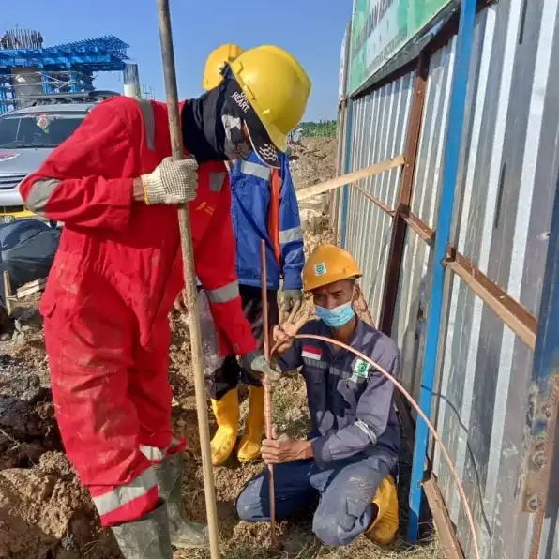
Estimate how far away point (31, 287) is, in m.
5.953
